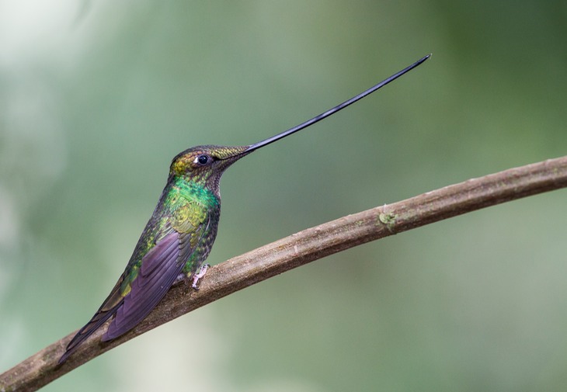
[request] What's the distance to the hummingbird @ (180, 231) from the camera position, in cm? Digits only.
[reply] 37.0
